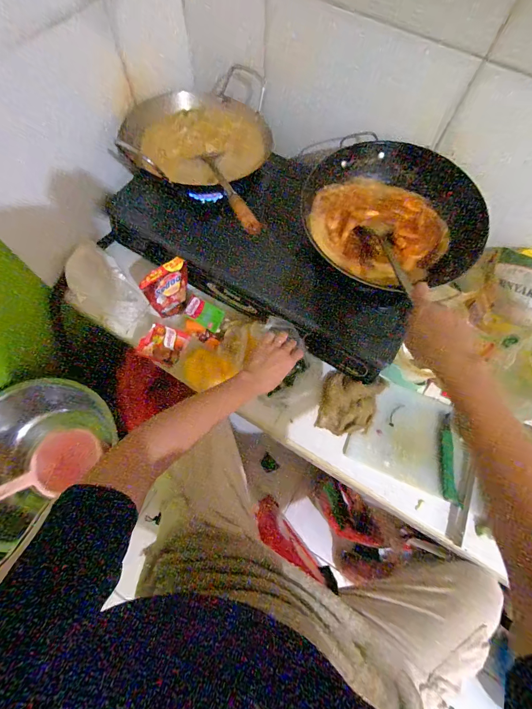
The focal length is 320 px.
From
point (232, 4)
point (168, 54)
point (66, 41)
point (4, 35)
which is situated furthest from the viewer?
point (168, 54)

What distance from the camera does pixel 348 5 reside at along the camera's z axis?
0.596 metres

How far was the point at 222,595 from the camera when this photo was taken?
19.74 inches

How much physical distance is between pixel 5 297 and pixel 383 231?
0.789 metres

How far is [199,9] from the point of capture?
2.171 feet

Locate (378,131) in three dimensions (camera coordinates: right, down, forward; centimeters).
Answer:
(25.4, -50.2, 71.4)

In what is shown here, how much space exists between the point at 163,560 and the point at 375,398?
1.591ft

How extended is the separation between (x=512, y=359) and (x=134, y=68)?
0.997 meters

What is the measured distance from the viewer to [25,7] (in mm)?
483

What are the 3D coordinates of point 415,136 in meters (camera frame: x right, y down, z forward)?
(0.321, -0.468, 0.682)

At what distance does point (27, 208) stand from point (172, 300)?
0.319 metres

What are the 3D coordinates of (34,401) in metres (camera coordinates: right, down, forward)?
(-0.580, 0.119, 0.795)

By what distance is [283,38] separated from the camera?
645 mm

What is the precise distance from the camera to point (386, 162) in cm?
65.0

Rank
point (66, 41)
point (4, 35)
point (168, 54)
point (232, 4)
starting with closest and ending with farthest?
point (4, 35)
point (66, 41)
point (232, 4)
point (168, 54)

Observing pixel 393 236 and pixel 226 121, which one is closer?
pixel 393 236

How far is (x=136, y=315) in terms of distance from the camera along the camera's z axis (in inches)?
28.50

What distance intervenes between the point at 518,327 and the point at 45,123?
992 mm

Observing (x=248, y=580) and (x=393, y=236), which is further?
(x=393, y=236)

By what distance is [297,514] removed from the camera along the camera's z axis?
1.155 metres

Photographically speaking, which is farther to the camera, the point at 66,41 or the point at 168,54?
the point at 168,54

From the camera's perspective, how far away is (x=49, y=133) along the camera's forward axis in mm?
597

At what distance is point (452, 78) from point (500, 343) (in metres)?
0.523
